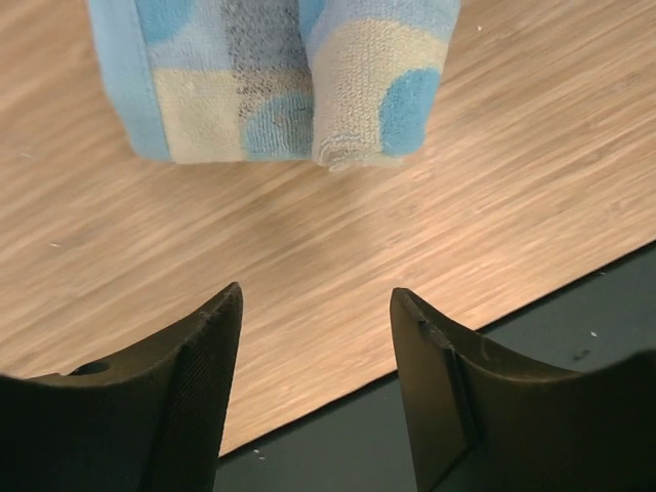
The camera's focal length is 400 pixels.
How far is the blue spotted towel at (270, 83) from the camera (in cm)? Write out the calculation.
Physical span ≈ 11.4 cm
Endpoints: (105, 83), (439, 83)
Span in pixels = 439 - 105 = 334 px
Depth = focal length * physical span / span in pixels = 400 * 11.4 / 334 = 13.7 cm
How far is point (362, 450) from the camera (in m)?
0.255
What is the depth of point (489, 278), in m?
0.223
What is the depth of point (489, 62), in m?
0.182
